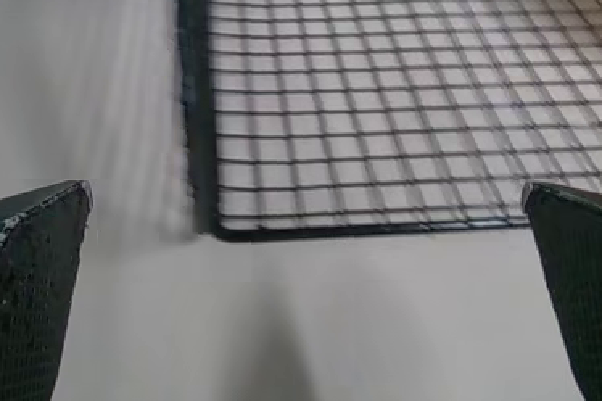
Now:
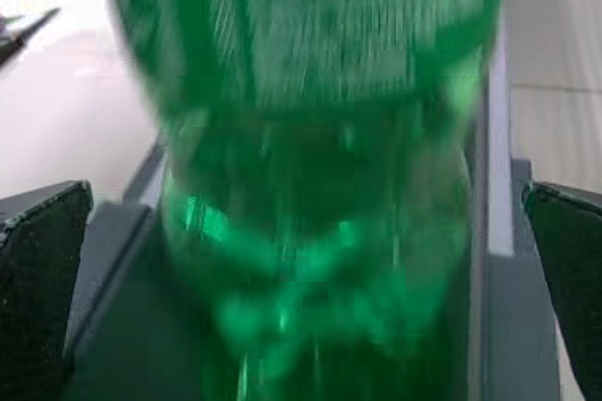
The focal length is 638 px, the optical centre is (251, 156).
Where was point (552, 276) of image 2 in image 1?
on the gripper
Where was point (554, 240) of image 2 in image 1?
on the gripper
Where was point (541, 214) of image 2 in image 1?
on the gripper
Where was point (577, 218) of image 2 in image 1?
on the gripper
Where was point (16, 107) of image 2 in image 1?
out of view
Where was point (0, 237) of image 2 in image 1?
on the gripper
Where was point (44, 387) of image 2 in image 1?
on the gripper
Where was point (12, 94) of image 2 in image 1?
out of view
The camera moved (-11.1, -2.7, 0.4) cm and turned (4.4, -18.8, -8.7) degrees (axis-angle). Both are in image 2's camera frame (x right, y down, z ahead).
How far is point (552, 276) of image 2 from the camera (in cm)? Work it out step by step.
Same point in image 1: it moves with the camera, so can't triangulate
Depth ≈ 9.3 cm
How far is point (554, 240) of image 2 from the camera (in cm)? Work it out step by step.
Same point in image 1: it moves with the camera, so can't triangulate
Depth ≈ 9.2 cm
